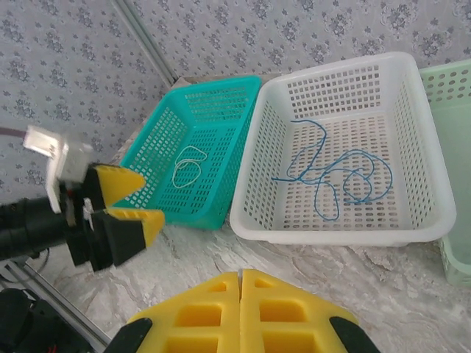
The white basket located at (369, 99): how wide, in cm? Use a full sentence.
To fit around the white basket located at (369, 99), the fingers should spread 26.4 centimeters.

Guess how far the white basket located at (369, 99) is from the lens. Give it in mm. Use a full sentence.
The white basket located at (369, 99) appears at a camera distance of 534 millimeters.

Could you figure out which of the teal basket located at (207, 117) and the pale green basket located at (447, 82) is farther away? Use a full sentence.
Of the pair the teal basket located at (207, 117) and the pale green basket located at (447, 82), the one farther out is the teal basket.

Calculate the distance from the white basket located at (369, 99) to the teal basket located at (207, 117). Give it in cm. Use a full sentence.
The direct distance between the white basket located at (369, 99) and the teal basket located at (207, 117) works out to 37.2 centimeters.

